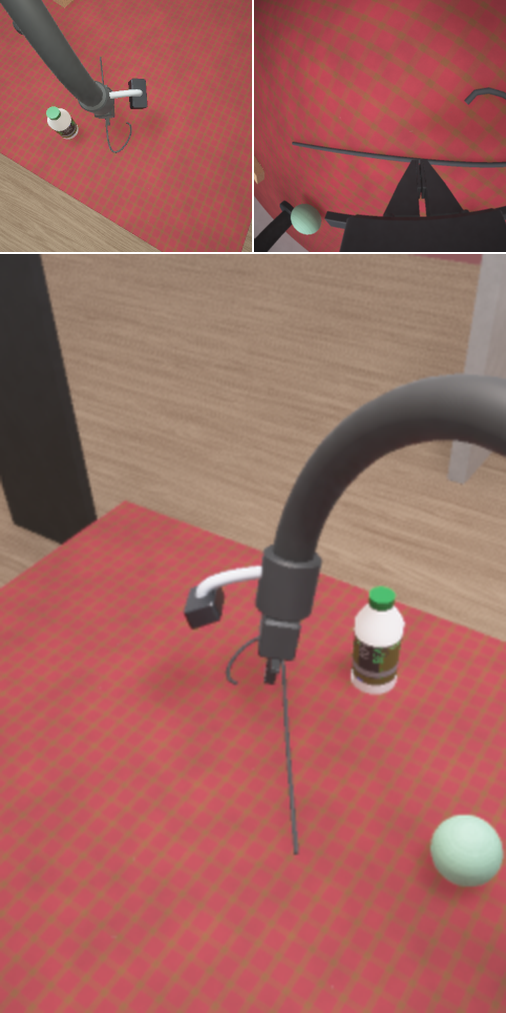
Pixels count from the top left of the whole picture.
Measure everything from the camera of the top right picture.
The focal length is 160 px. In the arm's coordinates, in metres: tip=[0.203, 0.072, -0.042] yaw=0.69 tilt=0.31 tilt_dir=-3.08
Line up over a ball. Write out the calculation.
Ball: at (306, 218)
Spot straight below the gripper: (426, 143)
Gap right in the image ~ -0.199 m
Gap up in the image ~ -0.168 m
Image right, in the arm's axes = (cos(yaw), sin(yaw)) = (cos(0.69), sin(0.69)) = (0.771, 0.637)
Image up, in the arm's axes = (-sin(yaw), cos(yaw)) = (-0.637, 0.771)
Move = gap right * image right + gap up * image up = -0.199 * (0.771, 0.637) + (-0.168) * (-0.637, 0.771) = (-0.046, -0.256) m
Target = tip + move = (0.203, 0.072) + (-0.046, -0.256) = (0.157, -0.184) m
Distance to move = sqrt((-0.046)**2 + (-0.256)**2) = 0.260 m
Already lined up (within 0.02 m)? 0.260 >= 0.02, so no
